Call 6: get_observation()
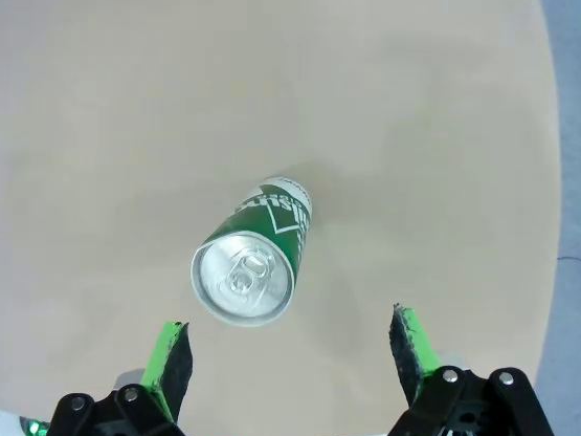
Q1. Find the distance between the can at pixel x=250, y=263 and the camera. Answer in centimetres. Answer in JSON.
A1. {"estimate_cm": 18.2}

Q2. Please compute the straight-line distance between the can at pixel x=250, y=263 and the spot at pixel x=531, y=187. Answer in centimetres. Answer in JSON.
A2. {"estimate_cm": 27.0}

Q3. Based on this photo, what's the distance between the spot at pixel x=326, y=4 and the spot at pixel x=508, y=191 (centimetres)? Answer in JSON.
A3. {"estimate_cm": 22.5}

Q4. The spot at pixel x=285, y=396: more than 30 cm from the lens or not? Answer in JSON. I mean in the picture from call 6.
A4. {"estimate": true}

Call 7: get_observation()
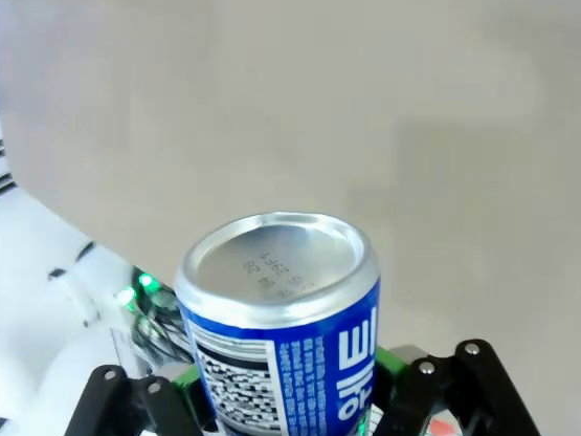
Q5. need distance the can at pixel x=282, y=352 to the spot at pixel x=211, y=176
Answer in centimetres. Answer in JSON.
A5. {"estimate_cm": 25.6}

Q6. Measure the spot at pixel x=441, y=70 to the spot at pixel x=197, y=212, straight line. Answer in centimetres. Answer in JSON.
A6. {"estimate_cm": 24.5}

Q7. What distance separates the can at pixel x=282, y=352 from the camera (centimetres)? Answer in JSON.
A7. {"estimate_cm": 8.4}

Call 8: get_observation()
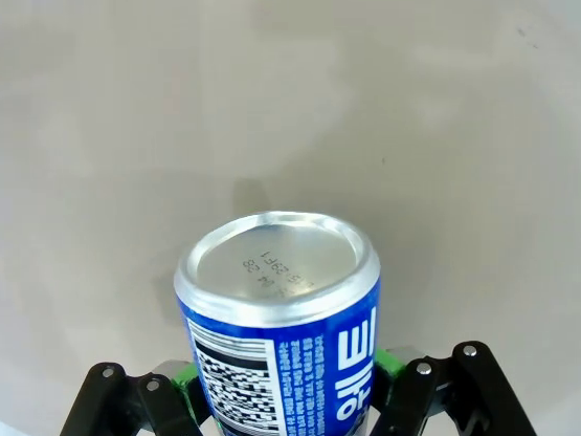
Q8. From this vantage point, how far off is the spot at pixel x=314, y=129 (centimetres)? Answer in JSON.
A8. {"estimate_cm": 13.2}

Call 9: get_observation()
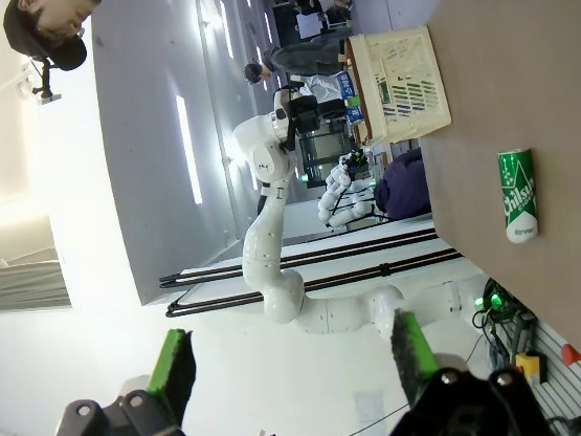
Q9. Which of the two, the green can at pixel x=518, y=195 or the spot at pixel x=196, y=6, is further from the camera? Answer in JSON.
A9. {"estimate": "spot at pixel x=196, y=6"}

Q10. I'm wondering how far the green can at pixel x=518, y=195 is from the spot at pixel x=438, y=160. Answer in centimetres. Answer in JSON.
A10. {"estimate_cm": 57.0}

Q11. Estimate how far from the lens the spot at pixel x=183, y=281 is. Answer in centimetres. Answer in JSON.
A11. {"estimate_cm": 198.9}

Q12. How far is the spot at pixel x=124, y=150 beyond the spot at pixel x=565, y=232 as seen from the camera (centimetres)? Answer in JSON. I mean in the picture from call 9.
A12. {"estimate_cm": 212.6}

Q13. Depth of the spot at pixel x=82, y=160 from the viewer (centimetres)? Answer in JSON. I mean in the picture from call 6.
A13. {"estimate_cm": 32.3}

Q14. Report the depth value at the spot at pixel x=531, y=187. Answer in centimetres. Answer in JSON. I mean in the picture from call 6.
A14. {"estimate_cm": 29.4}

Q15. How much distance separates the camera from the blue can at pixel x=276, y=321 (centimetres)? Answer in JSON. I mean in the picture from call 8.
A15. {"estimate_cm": 8.0}

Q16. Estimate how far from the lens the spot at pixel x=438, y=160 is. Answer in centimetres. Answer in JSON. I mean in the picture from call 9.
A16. {"estimate_cm": 102.0}

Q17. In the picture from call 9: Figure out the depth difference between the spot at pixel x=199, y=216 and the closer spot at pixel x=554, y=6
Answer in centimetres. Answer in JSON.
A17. {"estimate_cm": 319.1}

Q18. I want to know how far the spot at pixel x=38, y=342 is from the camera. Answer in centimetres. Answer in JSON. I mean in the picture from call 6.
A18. {"estimate_cm": 39.4}

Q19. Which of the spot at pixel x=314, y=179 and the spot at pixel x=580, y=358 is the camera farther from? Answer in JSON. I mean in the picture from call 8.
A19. {"estimate": "spot at pixel x=580, y=358"}

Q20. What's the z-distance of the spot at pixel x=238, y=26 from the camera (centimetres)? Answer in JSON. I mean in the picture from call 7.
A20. {"estimate_cm": 25.4}

